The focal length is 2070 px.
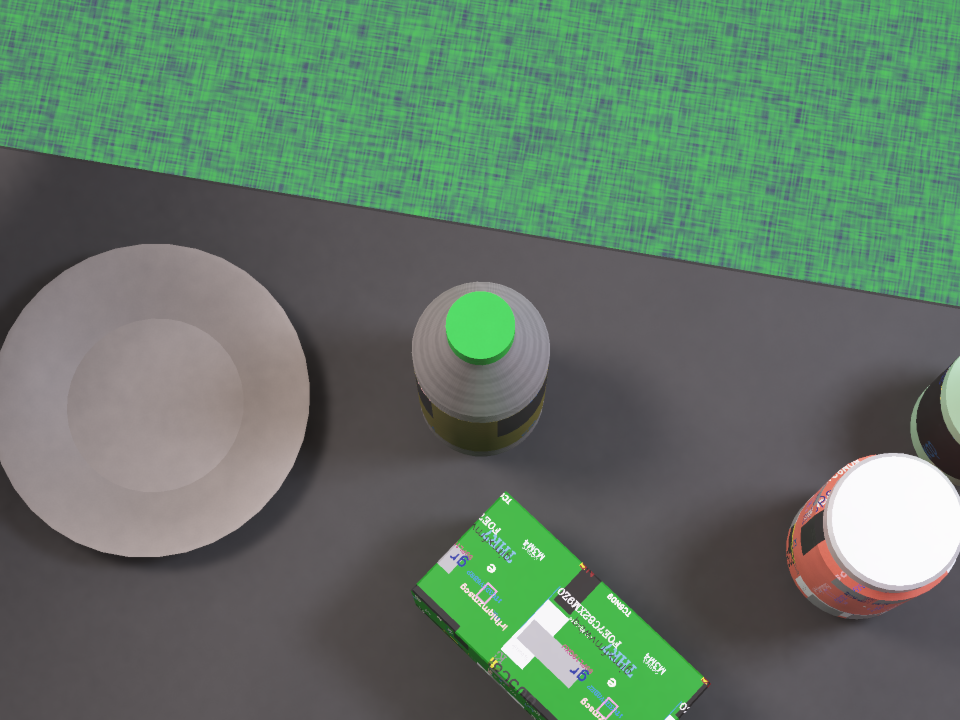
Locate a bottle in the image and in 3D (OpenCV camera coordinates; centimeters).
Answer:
(481, 367), at (0.1, 0.3, 90.6)

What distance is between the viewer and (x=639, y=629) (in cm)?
94.2

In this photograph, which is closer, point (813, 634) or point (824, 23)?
point (813, 634)

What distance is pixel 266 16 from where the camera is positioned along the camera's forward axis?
1887 mm

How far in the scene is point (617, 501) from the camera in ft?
3.38

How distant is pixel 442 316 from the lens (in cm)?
92.0

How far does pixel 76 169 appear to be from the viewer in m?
1.07

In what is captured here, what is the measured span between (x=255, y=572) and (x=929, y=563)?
12.99 inches

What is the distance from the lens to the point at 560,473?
1032mm

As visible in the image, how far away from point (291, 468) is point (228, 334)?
8.0cm

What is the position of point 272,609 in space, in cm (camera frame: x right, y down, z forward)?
(-10.2, 12.3, 101.8)

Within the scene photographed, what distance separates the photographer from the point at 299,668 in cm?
101.2

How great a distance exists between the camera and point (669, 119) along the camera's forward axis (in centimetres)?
186.4

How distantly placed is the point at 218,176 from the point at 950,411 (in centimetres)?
102.6

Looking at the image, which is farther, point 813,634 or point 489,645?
point 813,634

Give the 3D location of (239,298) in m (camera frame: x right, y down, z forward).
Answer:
(-0.121, -0.031, 1.035)

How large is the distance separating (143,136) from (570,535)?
95.2 cm

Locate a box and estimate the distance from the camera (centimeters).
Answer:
(551, 626), 94.2 centimeters

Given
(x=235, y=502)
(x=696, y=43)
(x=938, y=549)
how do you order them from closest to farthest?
1. (x=938, y=549)
2. (x=235, y=502)
3. (x=696, y=43)
